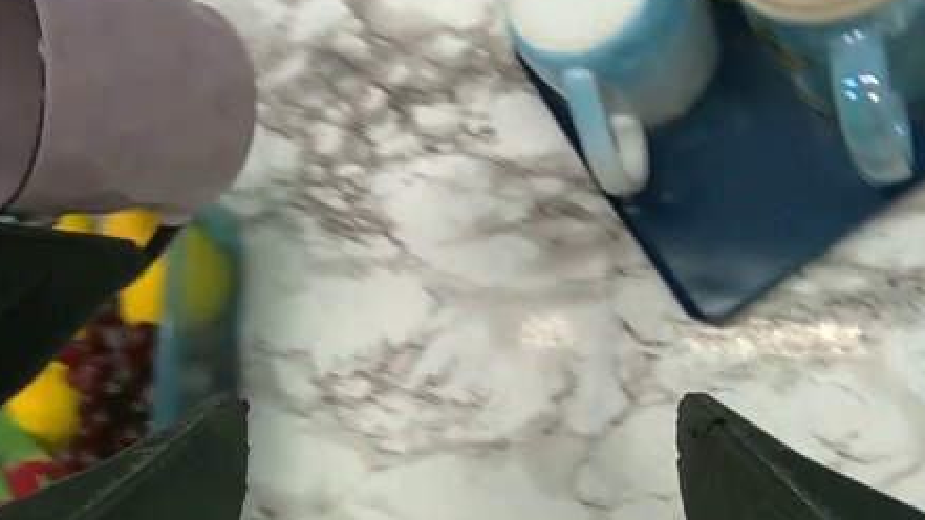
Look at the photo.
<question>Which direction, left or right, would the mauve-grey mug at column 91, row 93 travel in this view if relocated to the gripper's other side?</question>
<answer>Right</answer>
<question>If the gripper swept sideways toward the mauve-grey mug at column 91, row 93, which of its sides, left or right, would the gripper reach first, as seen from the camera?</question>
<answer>Right</answer>
